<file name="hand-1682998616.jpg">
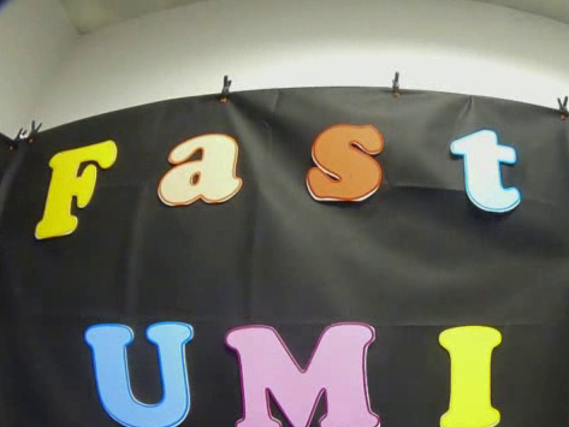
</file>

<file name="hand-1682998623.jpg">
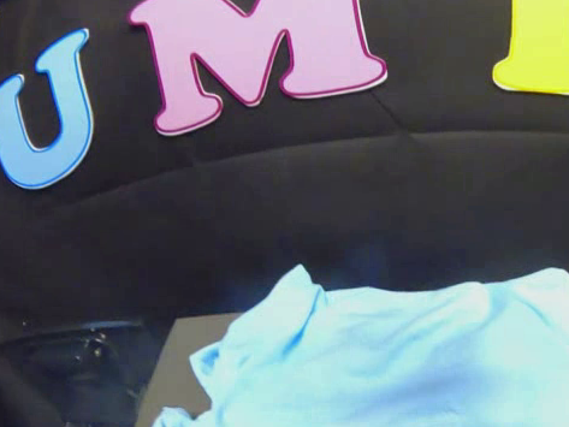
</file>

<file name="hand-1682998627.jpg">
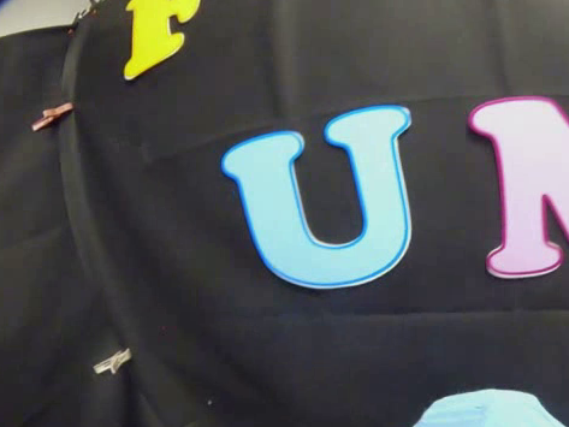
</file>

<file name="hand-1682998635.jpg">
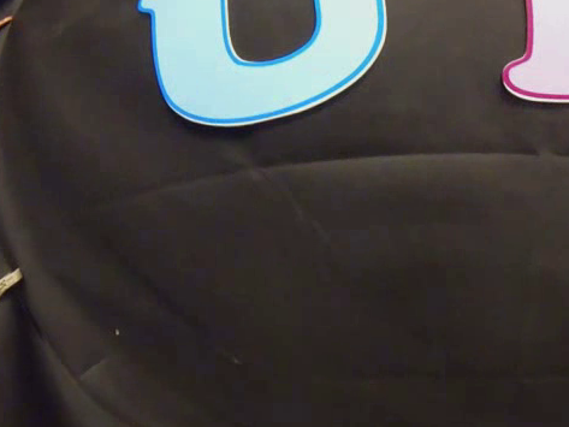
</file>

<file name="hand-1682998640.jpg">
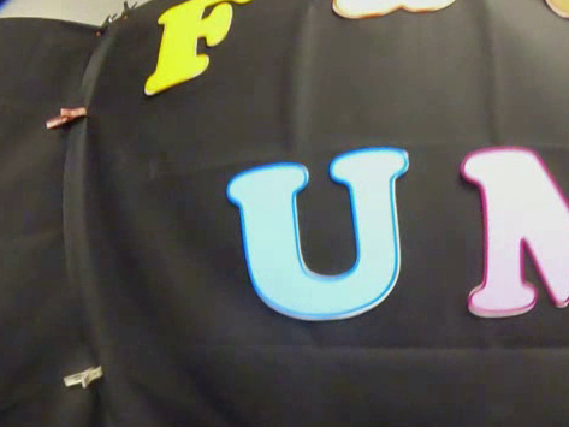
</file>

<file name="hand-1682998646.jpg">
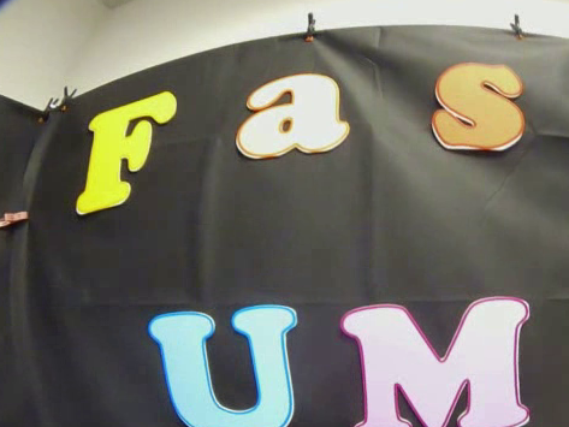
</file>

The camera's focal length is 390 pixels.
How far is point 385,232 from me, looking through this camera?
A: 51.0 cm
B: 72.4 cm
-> B
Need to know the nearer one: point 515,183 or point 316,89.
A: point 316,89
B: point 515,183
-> B
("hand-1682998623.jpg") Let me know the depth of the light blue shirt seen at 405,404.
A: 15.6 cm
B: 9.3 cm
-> A
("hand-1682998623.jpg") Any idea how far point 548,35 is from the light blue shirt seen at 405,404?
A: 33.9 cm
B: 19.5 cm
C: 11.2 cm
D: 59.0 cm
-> D
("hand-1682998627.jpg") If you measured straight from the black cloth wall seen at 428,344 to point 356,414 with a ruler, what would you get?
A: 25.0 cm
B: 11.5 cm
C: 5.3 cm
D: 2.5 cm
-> A
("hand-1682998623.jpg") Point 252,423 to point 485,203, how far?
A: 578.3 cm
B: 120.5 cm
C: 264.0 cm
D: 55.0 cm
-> D
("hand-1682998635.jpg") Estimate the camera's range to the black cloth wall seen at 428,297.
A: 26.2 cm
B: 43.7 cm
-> B
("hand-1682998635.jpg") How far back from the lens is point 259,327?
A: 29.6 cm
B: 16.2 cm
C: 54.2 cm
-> C
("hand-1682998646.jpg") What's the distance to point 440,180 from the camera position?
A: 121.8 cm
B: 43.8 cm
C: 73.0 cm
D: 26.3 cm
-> C
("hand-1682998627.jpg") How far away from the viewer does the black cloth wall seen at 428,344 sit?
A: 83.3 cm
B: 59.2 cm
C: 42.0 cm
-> B
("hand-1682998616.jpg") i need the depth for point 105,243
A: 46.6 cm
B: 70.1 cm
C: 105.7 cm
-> C
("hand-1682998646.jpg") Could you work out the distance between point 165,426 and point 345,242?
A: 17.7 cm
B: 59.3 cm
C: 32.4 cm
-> B
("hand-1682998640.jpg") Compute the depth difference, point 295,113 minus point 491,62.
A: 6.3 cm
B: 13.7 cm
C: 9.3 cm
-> B
